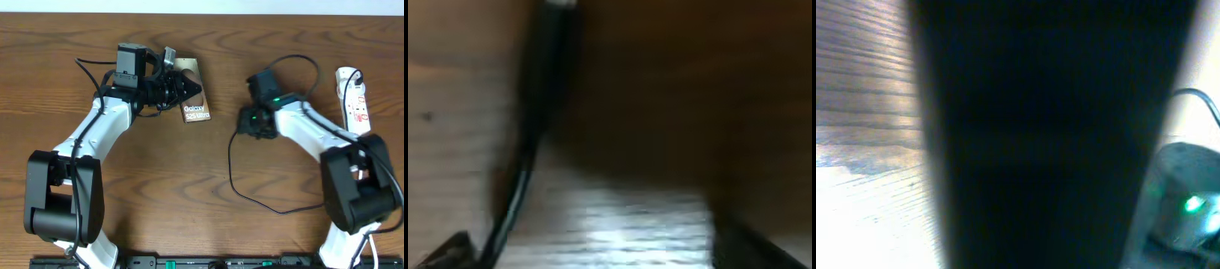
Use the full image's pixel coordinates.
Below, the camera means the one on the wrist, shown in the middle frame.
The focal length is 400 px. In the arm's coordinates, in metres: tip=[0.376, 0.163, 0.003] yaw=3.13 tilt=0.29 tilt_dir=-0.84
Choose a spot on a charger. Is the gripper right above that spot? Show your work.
Charger: at (547, 55)
Where the gripper would land: (588, 242)
Error right in the image ≈ -0.009 m
Error up in the image ≈ 0.048 m
Image right, in the arm's axes = (cos(yaw), sin(yaw)) = (cos(3.13), sin(3.13)) = (-1.000, 0.012)
Image up, in the arm's axes = (-sin(yaw), cos(yaw)) = (-0.012, -1.000)
Move = error right · image right + error up · image up = -0.009 · (-1.000, 0.012) + 0.048 · (-0.012, -1.000) = (0.008, -0.048) m
Target = tip + move = (0.376, 0.163) + (0.008, -0.048) = (0.384, 0.115) m
Length of the move = √(0.008² + (-0.048)²) = 0.049 m
Lined up (within 0.02 m)? 0.049 ≥ 0.02, so no
